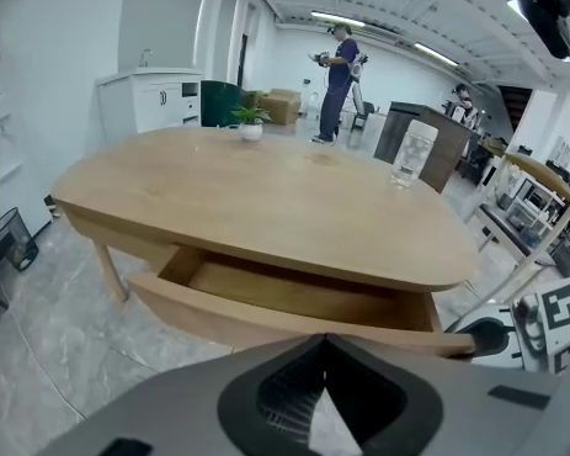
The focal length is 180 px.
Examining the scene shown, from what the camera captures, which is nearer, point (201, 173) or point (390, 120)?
point (201, 173)

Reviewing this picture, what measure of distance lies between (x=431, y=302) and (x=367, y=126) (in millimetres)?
3974

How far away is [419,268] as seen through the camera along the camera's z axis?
0.175m

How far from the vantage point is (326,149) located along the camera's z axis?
1.706 ft

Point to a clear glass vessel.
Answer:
(410, 157)

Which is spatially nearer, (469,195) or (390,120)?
(390,120)

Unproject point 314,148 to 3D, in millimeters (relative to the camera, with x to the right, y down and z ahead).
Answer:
(78, -229, 510)

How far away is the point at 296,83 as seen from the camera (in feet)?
14.796

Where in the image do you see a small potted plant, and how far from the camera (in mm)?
(252, 117), 449 mm

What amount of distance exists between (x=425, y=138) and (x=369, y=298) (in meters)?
0.354

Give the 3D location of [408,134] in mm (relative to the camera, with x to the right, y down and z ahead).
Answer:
(264, -217, 338)

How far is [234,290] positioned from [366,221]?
0.212m

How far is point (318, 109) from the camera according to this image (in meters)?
4.845

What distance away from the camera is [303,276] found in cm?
28.2

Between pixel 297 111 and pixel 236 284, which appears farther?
pixel 297 111

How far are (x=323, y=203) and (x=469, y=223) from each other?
6.525 feet

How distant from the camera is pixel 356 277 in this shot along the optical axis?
0.171 meters

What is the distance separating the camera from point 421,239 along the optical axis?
0.219 m

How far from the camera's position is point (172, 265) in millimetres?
217
